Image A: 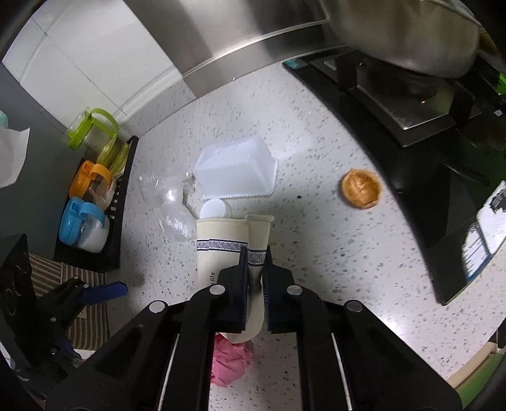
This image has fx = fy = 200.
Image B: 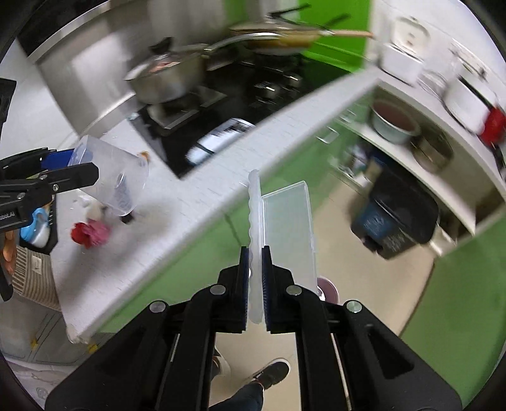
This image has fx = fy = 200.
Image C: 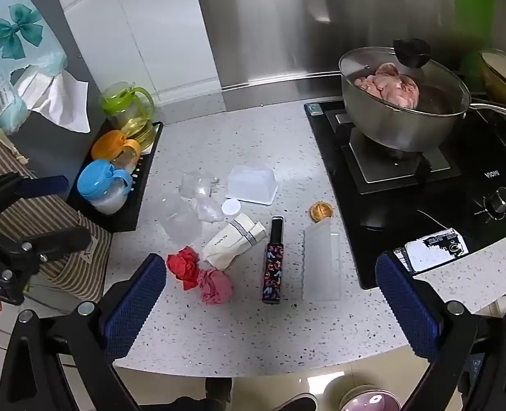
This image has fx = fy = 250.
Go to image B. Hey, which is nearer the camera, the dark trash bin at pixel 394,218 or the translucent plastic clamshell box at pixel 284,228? translucent plastic clamshell box
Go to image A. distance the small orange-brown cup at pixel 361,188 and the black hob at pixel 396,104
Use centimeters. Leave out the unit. 13.2
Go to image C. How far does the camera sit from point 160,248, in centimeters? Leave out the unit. 40.1
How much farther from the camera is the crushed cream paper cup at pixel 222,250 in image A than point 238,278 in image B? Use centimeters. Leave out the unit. 5.7
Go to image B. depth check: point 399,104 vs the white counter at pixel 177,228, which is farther point 399,104
